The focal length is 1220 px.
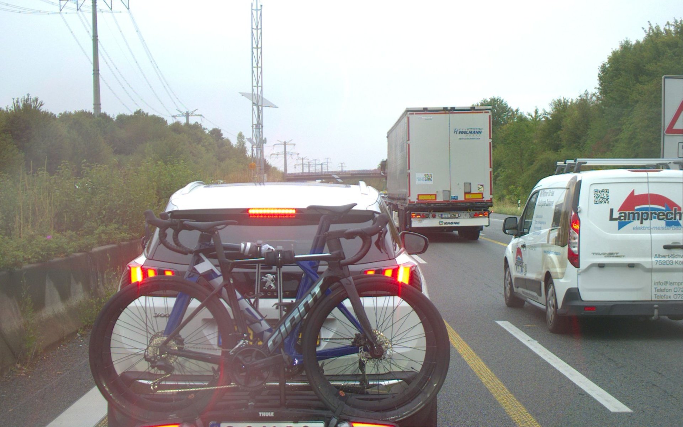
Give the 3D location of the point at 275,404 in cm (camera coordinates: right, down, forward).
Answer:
(-29, 88, 554)

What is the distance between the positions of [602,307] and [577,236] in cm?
78

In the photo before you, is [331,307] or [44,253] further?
[44,253]

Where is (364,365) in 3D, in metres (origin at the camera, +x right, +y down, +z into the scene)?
(0.13, 0.77, 6.07)

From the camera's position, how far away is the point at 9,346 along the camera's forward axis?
401 inches

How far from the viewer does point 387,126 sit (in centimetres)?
3614

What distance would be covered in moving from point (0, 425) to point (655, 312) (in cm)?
666

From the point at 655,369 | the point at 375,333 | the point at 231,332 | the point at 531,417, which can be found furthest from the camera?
the point at 655,369

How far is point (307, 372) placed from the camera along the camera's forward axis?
5768 millimetres

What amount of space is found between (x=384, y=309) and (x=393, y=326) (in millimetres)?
99

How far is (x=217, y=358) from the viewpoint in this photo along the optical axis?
5.81 m

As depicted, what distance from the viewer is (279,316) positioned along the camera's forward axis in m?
6.17

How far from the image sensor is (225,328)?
243 inches

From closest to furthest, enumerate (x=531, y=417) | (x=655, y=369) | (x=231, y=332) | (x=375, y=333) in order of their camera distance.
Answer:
(x=231, y=332)
(x=375, y=333)
(x=531, y=417)
(x=655, y=369)

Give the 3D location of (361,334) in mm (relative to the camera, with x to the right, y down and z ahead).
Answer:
(106, 593, 5809)

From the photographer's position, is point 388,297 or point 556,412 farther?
point 556,412

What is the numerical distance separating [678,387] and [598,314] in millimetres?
2331

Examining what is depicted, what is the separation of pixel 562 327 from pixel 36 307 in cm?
560

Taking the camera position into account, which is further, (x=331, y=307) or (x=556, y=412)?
(x=556, y=412)

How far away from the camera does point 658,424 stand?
8060 mm

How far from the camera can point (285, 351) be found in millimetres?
5570

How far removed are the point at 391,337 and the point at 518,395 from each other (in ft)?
11.0

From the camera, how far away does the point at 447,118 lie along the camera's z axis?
36.1m
